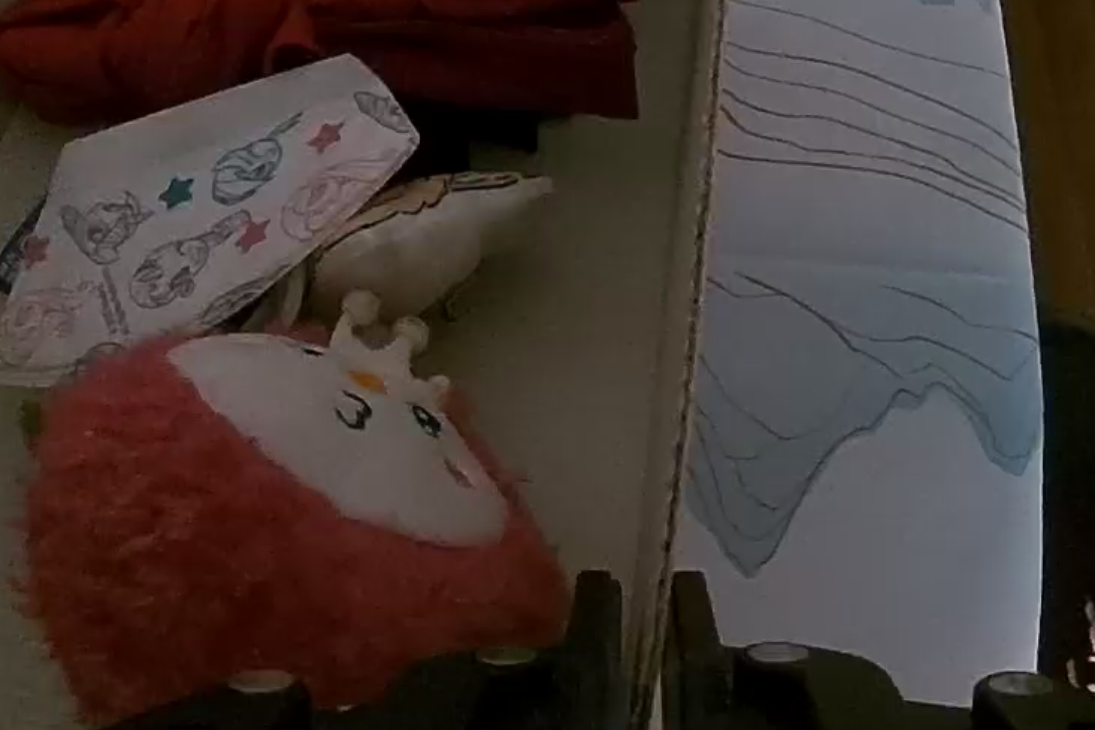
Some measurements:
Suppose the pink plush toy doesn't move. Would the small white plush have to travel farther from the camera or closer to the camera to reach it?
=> Closer.
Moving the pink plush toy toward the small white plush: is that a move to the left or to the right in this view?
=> Right.
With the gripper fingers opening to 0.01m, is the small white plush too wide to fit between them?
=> Yep.
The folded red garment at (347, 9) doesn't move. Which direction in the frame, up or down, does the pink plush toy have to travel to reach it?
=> Up.
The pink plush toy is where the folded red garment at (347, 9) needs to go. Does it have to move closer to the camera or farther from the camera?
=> Closer.
